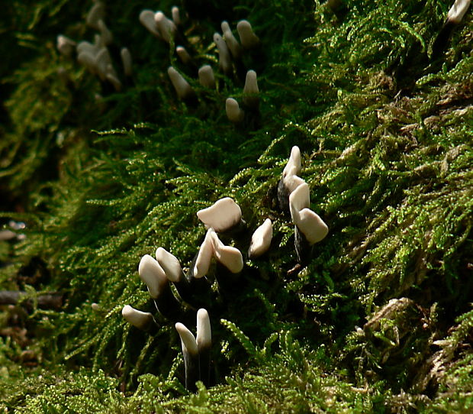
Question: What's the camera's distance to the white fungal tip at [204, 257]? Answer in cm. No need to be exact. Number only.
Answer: 19

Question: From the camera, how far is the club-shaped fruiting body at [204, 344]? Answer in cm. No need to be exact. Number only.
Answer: 19

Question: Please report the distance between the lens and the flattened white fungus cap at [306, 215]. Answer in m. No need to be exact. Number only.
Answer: 0.19

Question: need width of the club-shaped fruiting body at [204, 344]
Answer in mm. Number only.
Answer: 4

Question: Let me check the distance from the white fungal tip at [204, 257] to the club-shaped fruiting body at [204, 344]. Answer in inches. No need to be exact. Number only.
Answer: 1

